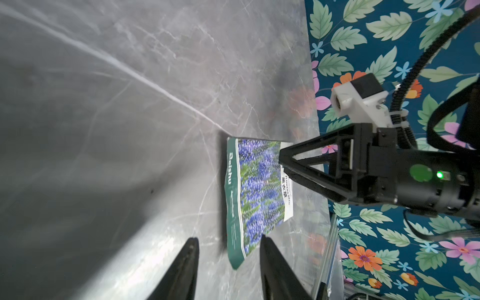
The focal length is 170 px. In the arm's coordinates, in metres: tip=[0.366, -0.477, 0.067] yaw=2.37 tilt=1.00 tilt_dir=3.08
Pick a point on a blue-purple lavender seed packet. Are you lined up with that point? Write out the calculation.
Blue-purple lavender seed packet: pixel (257, 181)
Going straight down, the gripper lands at: (232, 246)
Gap right in the picture: about 0.089 m
Gap up in the picture: about 0.028 m
Picture right, in the arm's axes = (cos(yaw), sin(yaw)) = (cos(2.37), sin(2.37)) = (-0.717, 0.697)
Picture up, in the arm's axes = (-sin(yaw), cos(yaw)) = (-0.697, -0.717)
Move = gap right * picture right + gap up * picture up = 0.089 * (-0.717, 0.697) + 0.028 * (-0.697, -0.717) = (-0.083, 0.042) m
Target = tip + move = (0.366, -0.477) + (-0.083, 0.042) = (0.283, -0.435) m
Length of the move = sqrt((-0.083)^2 + 0.042^2) = 0.093 m
Lined up (within 0.02 m)? 0.093 >= 0.02, so no
